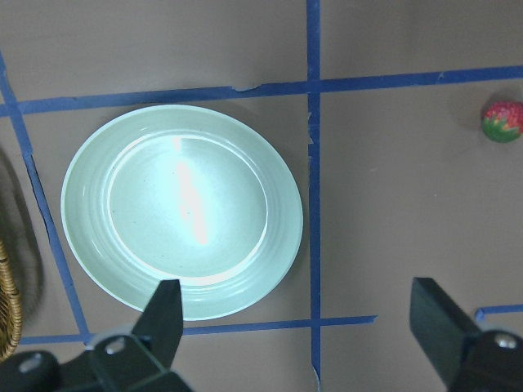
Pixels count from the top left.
quick one: does the plate at pixel [176, 192] move right or left to get to the strawberry at pixel [502, 124]? -> right
To steer the gripper away from the strawberry at pixel [502, 124], which vertical direction in the image is correct? -> down
Judging by the image, which way, down or up, should the plate at pixel [176, 192] go to reach the strawberry at pixel [502, 124]? -> up
